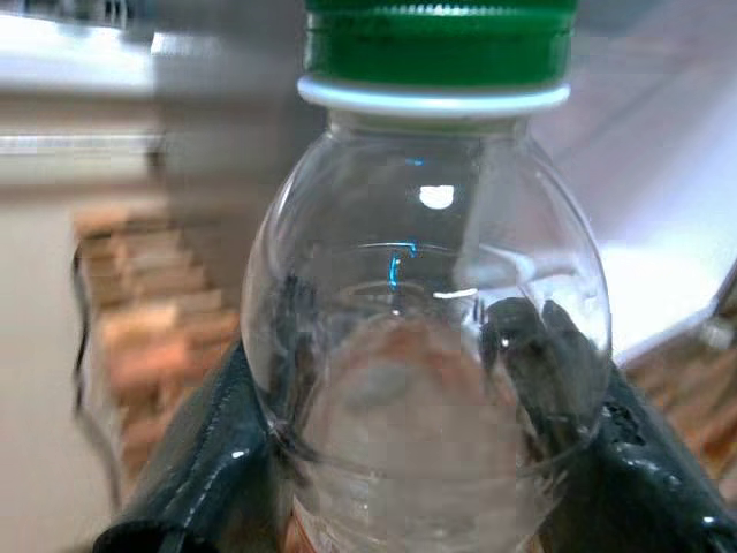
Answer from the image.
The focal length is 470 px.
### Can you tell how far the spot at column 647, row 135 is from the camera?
43.3cm

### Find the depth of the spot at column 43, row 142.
42.9cm

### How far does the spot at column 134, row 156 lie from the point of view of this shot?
47.5cm

